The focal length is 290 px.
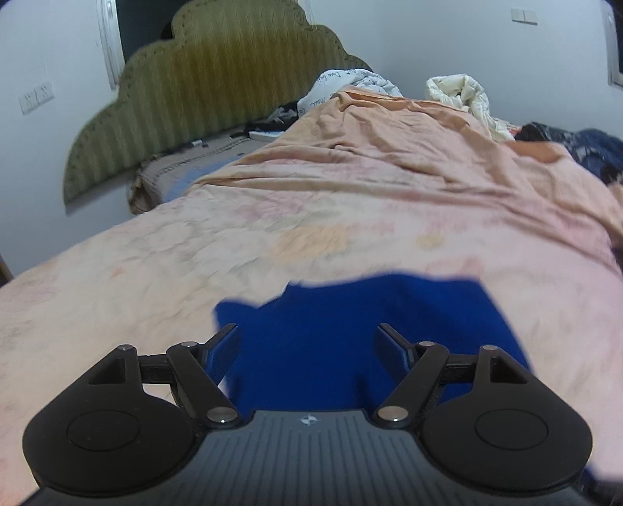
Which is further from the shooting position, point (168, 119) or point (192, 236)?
point (168, 119)

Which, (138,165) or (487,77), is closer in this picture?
(138,165)

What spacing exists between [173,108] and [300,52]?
0.830m

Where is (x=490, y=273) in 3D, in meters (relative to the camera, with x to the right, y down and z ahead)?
(0.201, 0.016, 0.275)

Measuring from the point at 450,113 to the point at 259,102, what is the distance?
1.157 metres

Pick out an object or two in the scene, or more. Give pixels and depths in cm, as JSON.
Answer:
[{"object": "pink floral bedspread", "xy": [273, 241], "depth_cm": 38.6}]

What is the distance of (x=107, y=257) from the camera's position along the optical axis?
428 mm

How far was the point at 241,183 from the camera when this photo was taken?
0.558 m

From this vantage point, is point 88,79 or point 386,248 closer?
point 386,248

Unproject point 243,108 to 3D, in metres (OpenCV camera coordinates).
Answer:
(-0.339, -0.788, 1.359)

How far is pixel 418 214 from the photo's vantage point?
388 mm

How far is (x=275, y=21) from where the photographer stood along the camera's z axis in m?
1.217

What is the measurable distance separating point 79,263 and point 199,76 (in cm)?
113.1

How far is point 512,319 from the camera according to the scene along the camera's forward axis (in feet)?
0.737

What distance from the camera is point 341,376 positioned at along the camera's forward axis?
0.208 metres

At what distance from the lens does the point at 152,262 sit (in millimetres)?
392

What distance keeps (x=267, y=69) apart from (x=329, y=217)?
53.74 inches

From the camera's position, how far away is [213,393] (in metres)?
0.068
